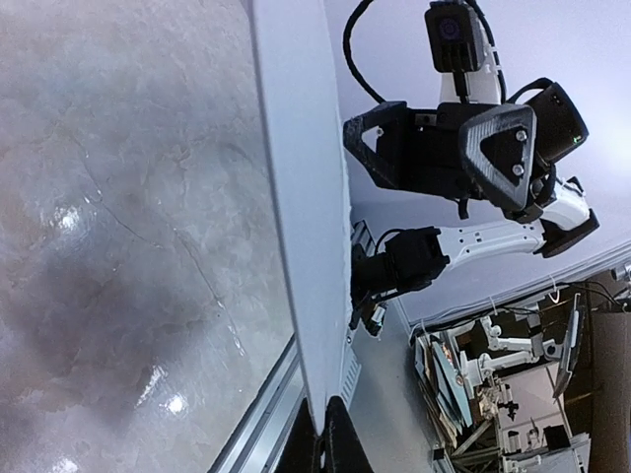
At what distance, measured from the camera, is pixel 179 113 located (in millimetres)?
319

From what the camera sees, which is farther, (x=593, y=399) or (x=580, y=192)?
(x=593, y=399)

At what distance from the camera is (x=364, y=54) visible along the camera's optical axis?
24.91 inches

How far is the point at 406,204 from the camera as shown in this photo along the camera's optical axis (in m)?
0.727

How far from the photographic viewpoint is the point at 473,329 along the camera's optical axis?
1197 millimetres

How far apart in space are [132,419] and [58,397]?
0.165ft

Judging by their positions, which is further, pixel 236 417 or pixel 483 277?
pixel 483 277

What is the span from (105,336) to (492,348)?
1344mm

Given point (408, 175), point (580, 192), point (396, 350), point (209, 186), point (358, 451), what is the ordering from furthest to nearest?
point (396, 350) > point (580, 192) > point (209, 186) > point (408, 175) > point (358, 451)

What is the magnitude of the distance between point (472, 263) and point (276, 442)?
0.594 m

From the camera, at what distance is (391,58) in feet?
2.037

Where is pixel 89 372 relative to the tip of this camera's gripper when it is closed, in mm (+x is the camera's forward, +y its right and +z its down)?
(66, -132, 27)

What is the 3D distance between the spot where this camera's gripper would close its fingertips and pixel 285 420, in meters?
0.229

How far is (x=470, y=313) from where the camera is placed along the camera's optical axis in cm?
74.5

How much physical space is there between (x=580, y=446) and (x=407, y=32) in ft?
12.321

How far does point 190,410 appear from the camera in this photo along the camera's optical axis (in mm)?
214

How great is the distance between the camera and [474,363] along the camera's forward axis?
1239 mm

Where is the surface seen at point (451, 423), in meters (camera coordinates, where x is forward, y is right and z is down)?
(0.680, 0.308, 0.426)

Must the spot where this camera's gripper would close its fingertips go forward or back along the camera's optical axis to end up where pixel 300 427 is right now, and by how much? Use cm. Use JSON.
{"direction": "back", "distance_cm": 1.9}

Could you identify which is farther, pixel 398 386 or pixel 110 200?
pixel 398 386

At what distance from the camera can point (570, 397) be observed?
3739 mm

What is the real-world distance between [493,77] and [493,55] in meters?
0.016

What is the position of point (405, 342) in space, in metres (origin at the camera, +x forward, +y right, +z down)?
(0.727, 0.196, 0.231)

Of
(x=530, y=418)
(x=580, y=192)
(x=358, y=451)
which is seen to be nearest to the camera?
(x=358, y=451)

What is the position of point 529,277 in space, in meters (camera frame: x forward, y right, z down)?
(0.684, 0.482, 0.091)

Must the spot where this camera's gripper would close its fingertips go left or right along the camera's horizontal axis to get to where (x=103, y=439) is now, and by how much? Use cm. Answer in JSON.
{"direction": "left", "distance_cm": 12.3}

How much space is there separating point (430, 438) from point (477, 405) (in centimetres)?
267.8
